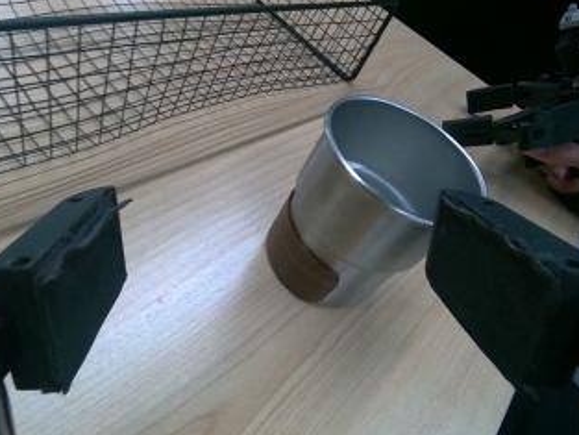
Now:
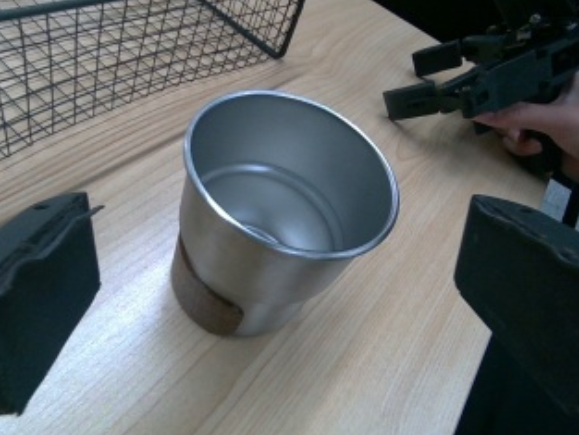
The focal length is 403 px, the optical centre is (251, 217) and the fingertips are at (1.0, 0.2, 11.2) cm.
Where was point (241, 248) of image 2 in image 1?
[360, 207]
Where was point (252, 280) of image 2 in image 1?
[358, 241]
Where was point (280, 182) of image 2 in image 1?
[370, 179]
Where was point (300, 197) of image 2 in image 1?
[385, 194]
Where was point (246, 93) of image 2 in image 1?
[363, 98]
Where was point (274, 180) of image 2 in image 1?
[366, 177]
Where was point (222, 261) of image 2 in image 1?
[337, 222]
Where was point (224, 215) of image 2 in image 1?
[355, 175]
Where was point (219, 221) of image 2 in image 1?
[349, 180]
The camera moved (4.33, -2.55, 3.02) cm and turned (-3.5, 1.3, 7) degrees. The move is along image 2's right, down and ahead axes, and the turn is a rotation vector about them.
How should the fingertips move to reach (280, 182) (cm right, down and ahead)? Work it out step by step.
Match in image 1: (370, 179)
Lens distortion: small
Without the rotation = (370, 179) rotated by (3.5, -1.3, -7) degrees = (354, 141)
Disparity in x = 354 - 280 = 74 px
Pixels from centre = 354 - 251 = 103 px
Depth = (focal length × move right - pixels from centre × move ahead) / disparity = (403 × 4.33 - 103 × 3.02) / 74 = (1744.99 - 311.06) / 74 = 1433.93 / 74 = 19.4 cm
Right of the camera = (x - centre x) × depth / focal length = (280 - 251) × 19.4 / 403 = 1.4 cm
Down from the camera = (y - centre y) × depth / focal length = (182 - 217) × 19.4 / 403 = -1.7 cm
From the fingertips = (right, down, depth) - fingertips = (1.4, -1.7, 19.4) - (1.0, 0.2, 11.2) = (0.4, -1.9, 8.2) cm
Between the fingers? no
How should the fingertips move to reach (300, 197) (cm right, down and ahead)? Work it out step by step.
Match in image 1: (385, 194)
Lens distortion: small
Without the rotation = (385, 194) rotated by (3.5, -1.3, -7) degrees = (370, 154)
Disparity in x = 370 - 300 = 70 px
Pixels from centre = 370 - 251 = 119 px
Depth = (focal length × move right - pixels from centre × move ahead) / disparity = (403 × 4.33 - 119 × 3.02) / 70 = (1744.99 - 359.38) / 70 = 1385.61 / 70 = 19.8 cm
Right of the camera = (x - centre x) × depth / focal length = (300 - 251) × 19.8 / 403 = 2.4 cm
Down from the camera = (y - centre y) × depth / focal length = (197 - 217) × 19.8 / 403 = -1.0 cm
From the fingertips = (right, down, depth) - fingertips = (2.4, -1.0, 19.8) - (1.0, 0.2, 11.2) = (1.4, -1.2, 8.6) cm
Between the fingers? no
